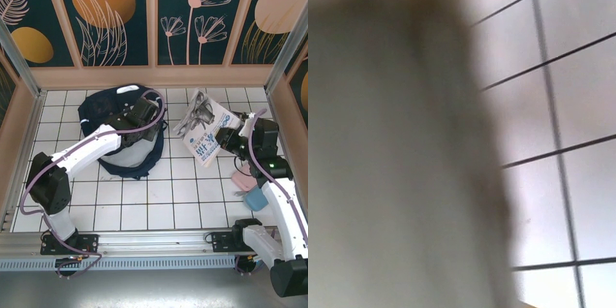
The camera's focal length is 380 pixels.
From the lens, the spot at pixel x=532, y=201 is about 14.3 inches away.
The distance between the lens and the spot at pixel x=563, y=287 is 12.7 inches.
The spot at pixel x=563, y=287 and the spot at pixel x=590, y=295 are 0.9 inches apart.
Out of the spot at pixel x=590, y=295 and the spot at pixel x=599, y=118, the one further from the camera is the spot at pixel x=599, y=118.
